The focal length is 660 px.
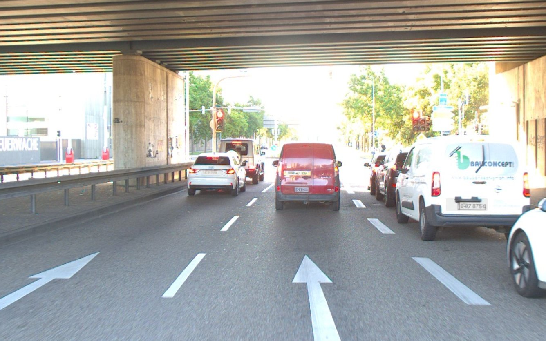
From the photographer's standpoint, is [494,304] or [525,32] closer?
[494,304]

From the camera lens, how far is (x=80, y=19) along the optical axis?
1895cm

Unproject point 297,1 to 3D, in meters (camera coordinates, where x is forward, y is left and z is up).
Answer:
(16.54, -0.62, 4.08)

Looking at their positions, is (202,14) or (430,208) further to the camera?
(202,14)

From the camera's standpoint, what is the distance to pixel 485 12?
60.0 feet

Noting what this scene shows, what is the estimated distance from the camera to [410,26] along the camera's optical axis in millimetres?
20635

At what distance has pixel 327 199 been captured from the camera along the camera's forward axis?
681 inches

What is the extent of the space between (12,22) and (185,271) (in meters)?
13.6

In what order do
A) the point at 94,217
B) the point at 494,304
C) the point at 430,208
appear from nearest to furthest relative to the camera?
the point at 494,304 → the point at 430,208 → the point at 94,217

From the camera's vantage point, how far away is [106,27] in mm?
20651

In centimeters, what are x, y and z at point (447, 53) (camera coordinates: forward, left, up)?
(2689, -718, 458)

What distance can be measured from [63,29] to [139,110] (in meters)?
4.85

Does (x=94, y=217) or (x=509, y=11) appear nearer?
(x=94, y=217)

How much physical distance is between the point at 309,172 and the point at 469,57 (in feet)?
45.5

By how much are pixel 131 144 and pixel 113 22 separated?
6290mm

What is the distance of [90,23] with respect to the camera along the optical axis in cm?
1959

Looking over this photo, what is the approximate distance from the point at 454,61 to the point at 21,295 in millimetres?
25797

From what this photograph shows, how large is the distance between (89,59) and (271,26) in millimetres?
10674

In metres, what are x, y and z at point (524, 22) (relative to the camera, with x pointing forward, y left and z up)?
(19.94, -7.71, 4.32)

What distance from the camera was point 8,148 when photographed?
5691 centimetres

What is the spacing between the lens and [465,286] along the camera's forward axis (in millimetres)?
7860

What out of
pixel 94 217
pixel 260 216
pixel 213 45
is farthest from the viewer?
pixel 213 45

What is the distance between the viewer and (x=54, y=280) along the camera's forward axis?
26.1ft
